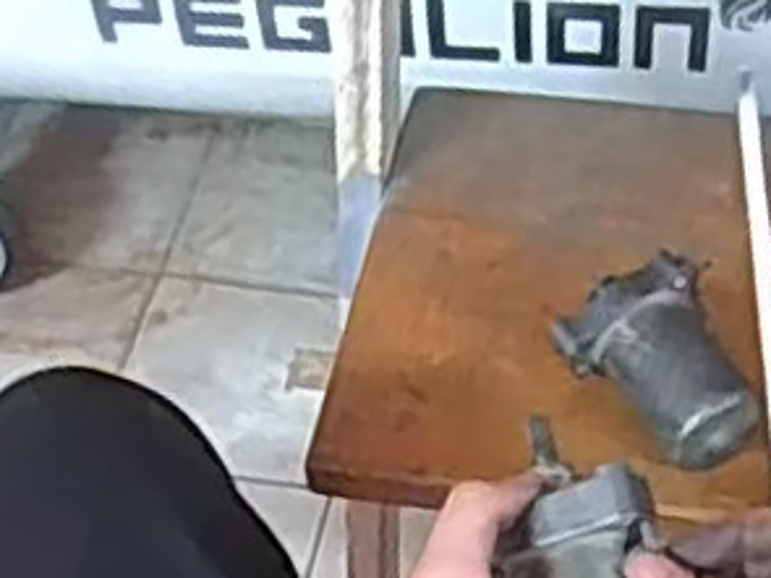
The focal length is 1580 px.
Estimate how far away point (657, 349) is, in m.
0.702
